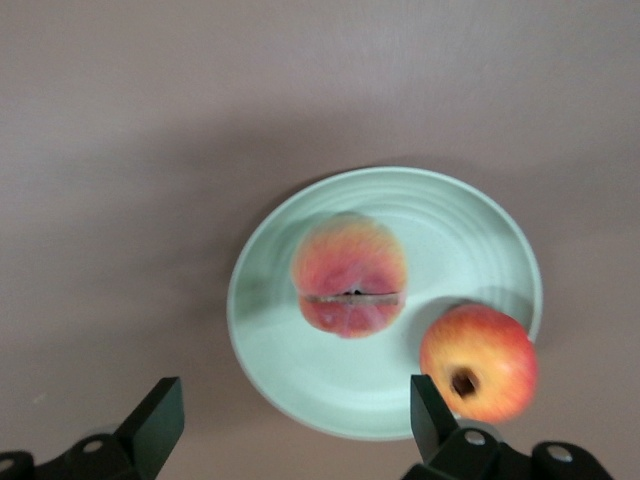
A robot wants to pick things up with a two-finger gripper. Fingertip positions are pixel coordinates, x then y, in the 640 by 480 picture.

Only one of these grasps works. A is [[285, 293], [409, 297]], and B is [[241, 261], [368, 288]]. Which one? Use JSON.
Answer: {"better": "A", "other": "finger_hits_object"}

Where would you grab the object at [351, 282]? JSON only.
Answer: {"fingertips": [[284, 282], [414, 262]]}

